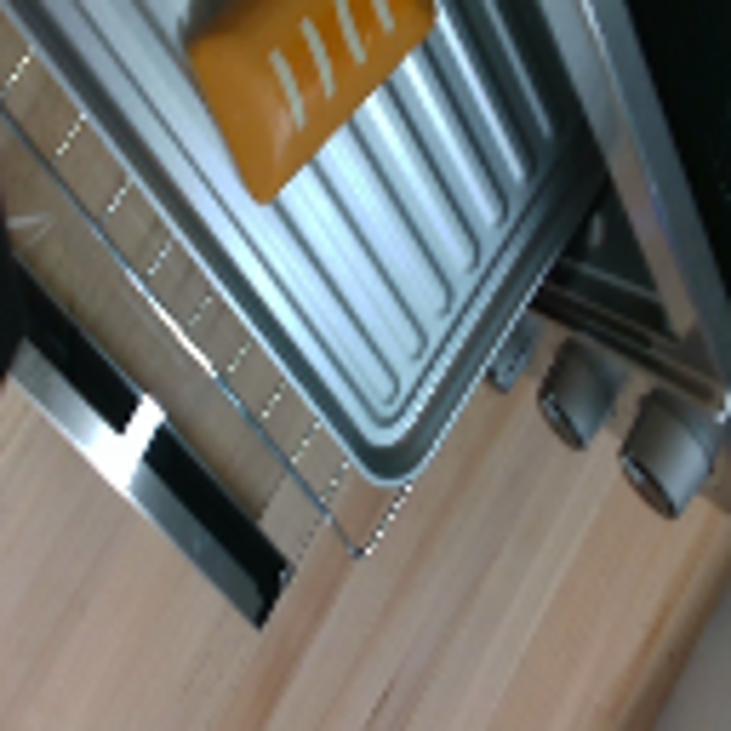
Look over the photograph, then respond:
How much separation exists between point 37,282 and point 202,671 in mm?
178

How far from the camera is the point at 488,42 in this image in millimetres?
327

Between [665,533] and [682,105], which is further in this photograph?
[665,533]

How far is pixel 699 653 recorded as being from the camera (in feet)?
2.094

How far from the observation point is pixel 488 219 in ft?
1.136

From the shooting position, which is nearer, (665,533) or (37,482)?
(37,482)

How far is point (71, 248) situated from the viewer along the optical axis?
1.035 ft

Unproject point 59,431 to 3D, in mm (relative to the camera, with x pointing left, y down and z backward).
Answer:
(144, 24, -335)

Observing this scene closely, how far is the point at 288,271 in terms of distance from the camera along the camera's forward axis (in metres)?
0.311

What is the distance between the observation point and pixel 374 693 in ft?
1.551

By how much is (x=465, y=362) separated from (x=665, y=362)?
92mm

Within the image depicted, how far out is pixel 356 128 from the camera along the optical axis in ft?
1.019

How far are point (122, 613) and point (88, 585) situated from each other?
2.2cm

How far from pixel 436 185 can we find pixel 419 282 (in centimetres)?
3.5

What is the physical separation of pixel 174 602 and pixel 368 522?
0.132 m

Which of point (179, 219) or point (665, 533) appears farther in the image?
point (665, 533)

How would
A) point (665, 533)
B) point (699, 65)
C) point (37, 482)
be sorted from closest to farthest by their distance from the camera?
point (699, 65), point (37, 482), point (665, 533)

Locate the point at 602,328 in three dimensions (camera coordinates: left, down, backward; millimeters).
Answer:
(-112, -13, -335)

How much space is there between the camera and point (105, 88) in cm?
27.0

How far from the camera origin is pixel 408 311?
0.338 metres

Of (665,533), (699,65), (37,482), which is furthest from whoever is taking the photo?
(665,533)

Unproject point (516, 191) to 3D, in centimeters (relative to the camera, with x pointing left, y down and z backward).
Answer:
(-7.4, -6.4, -34.9)

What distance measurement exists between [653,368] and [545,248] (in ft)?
0.236
